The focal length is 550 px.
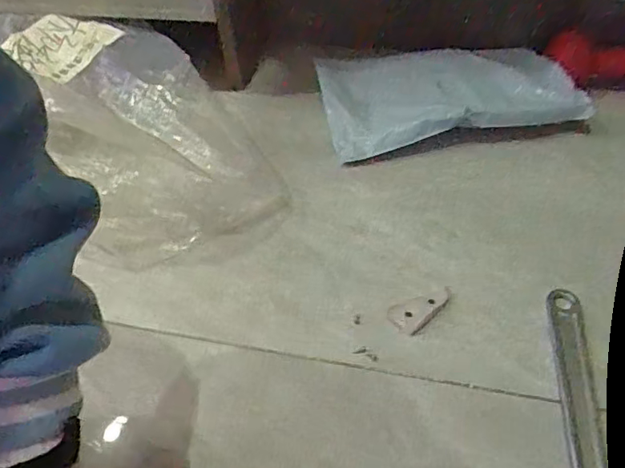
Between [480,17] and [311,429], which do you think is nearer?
[311,429]

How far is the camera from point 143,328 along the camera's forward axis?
0.480 metres

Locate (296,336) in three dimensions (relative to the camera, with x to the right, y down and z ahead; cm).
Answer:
(-1.3, 8.8, 47.3)

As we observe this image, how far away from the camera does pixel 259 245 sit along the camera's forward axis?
546 mm

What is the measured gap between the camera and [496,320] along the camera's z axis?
46.8cm

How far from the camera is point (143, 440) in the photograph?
1.359 feet

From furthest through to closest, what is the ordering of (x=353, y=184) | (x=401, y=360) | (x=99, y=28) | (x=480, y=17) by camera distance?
(x=480, y=17)
(x=99, y=28)
(x=353, y=184)
(x=401, y=360)

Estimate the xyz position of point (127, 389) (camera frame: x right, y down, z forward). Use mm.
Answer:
(-148, 125, 444)

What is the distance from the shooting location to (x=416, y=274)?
50.5cm

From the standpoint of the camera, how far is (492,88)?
2.116ft

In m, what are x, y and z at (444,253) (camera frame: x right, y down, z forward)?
(0.124, 0.019, 0.524)

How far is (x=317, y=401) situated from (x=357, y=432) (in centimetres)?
3.9

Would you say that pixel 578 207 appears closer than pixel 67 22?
Yes

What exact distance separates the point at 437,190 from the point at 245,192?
0.203 m

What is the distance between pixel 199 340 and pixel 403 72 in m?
0.420

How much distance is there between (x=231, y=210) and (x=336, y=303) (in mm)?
159

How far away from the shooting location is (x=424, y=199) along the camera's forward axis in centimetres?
57.9

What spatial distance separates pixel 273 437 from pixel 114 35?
0.499 m

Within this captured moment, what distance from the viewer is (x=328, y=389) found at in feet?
1.441

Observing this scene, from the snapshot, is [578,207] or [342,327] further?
[578,207]

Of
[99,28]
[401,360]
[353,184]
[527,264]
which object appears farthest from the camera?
[99,28]

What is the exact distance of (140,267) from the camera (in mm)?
525

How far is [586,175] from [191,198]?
42.4cm
